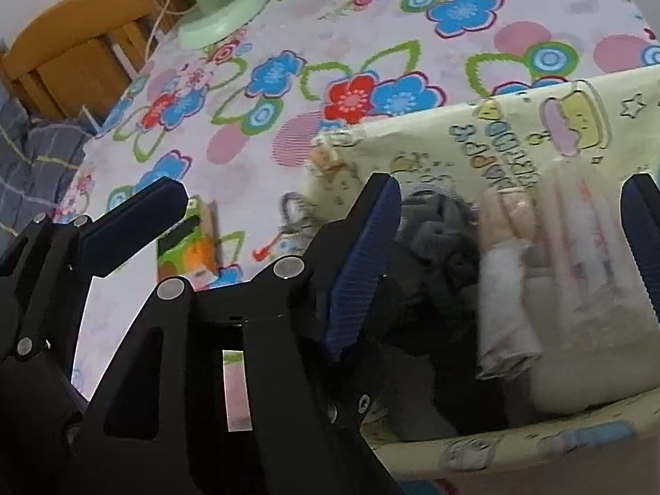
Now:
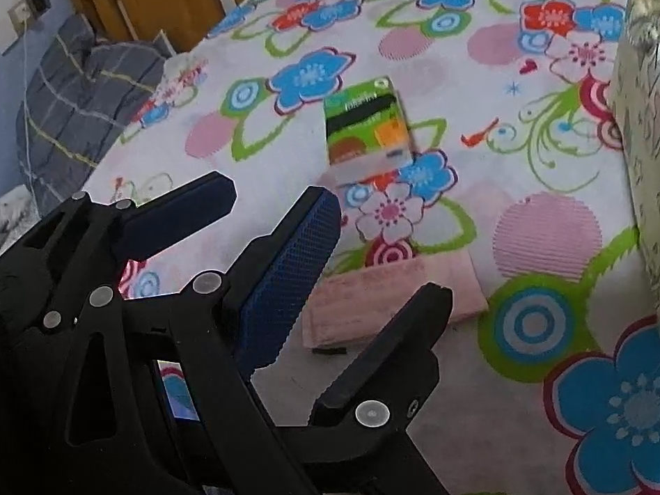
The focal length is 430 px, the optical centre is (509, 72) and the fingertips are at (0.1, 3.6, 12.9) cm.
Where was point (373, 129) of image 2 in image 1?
[182, 254]
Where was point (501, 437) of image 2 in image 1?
out of view
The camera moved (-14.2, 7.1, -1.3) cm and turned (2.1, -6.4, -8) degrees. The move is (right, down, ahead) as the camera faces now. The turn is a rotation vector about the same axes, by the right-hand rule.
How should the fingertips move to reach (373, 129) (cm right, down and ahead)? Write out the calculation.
Match in image 1: (182, 254)
Lens distortion: too large to triangulate
Depth ≈ 25.7 cm
Right of the camera ≈ -8.5 cm
Down from the camera ≈ 3.5 cm
Offset = (right, down, depth) − fingertips = (-8.5, 3.5, 25.7) − (0.1, 3.6, 12.9) = (-8.6, -0.1, 12.8) cm
Between the fingers? no
